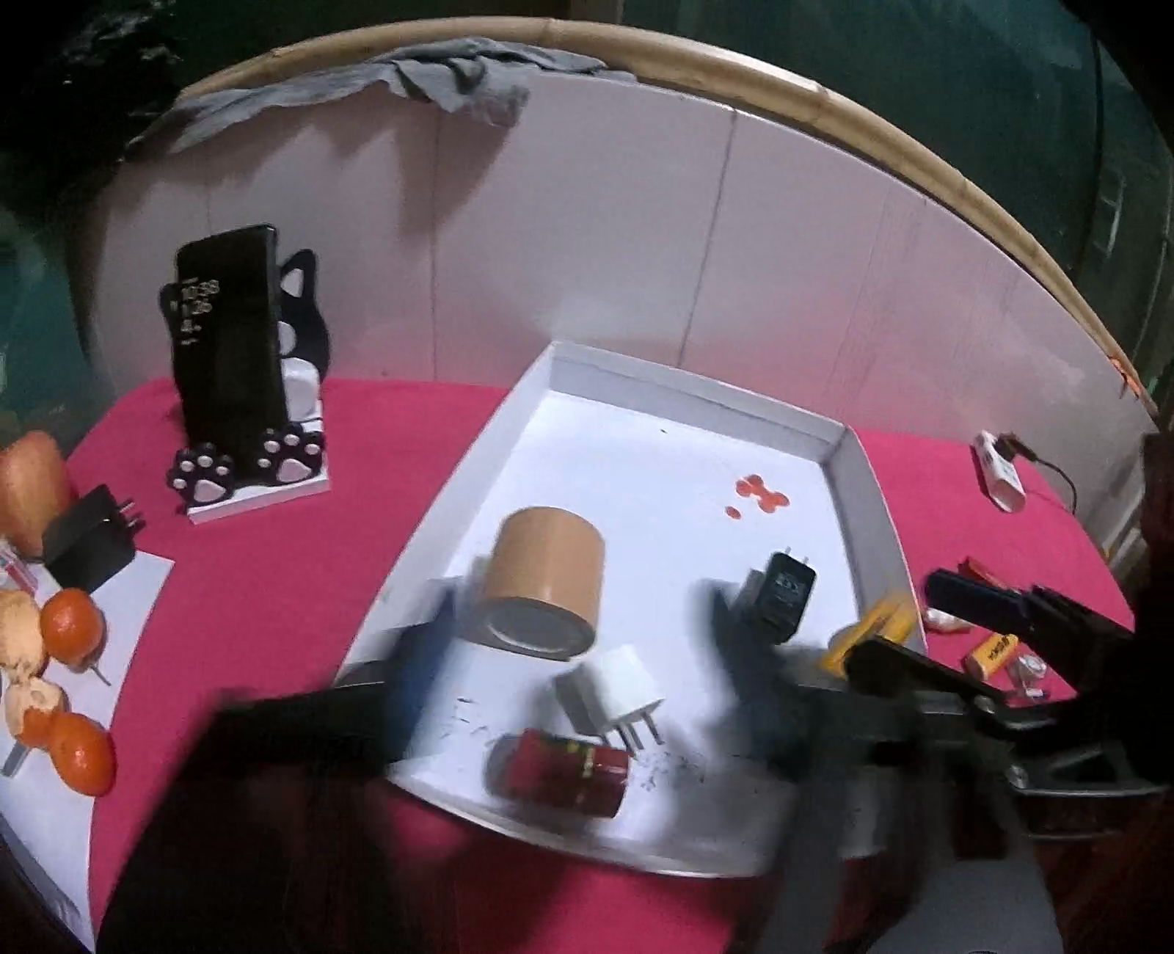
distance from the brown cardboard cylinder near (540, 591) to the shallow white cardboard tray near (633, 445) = 17.4 cm
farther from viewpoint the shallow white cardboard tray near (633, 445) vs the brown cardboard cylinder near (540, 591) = the shallow white cardboard tray
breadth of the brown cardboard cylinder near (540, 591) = 4.6 cm
